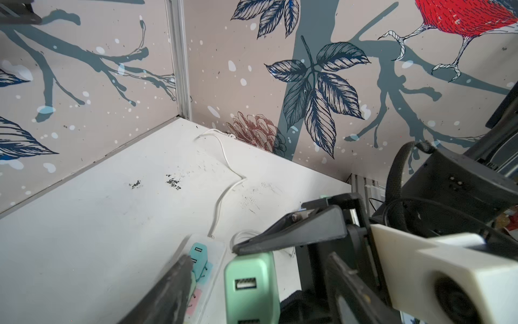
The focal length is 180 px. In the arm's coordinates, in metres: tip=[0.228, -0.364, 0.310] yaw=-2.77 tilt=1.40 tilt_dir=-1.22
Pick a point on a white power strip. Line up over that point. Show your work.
White power strip: at (216, 252)
Going straight down, the gripper lands at: (253, 272)
Error right in the picture ≈ -0.044 m
Error up in the picture ≈ 0.140 m
Picture right, in the arm's axes = (cos(yaw), sin(yaw)) = (cos(-2.77), sin(-2.77)) = (-0.932, -0.363)
Picture up, in the arm's axes = (-sin(yaw), cos(yaw)) = (0.363, -0.932)
Move = error right × picture right + error up × picture up = -0.044 × (-0.932, -0.363) + 0.140 × (0.363, -0.932) = (0.092, -0.115) m
New position = tip + move = (0.228, -0.364) + (0.092, -0.115) = (0.320, -0.479) m
Length of the move = √(0.092² + (-0.115)²) = 0.147 m
Lined up to begin with (within 0.02 m)? 0.147 ≥ 0.02, so no
